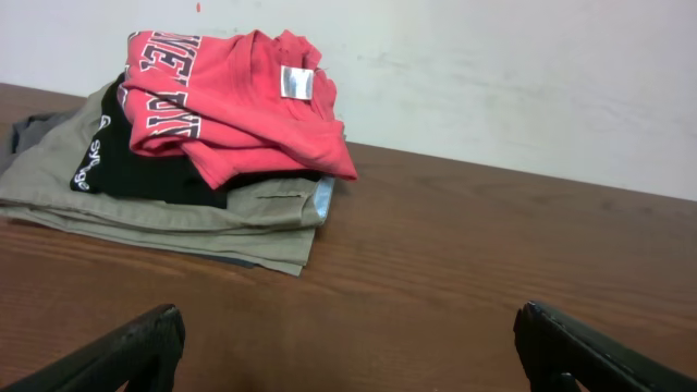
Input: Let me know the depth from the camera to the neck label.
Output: Its depth is about 37.4 centimetres.
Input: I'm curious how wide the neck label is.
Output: I'd estimate 3.3 centimetres.
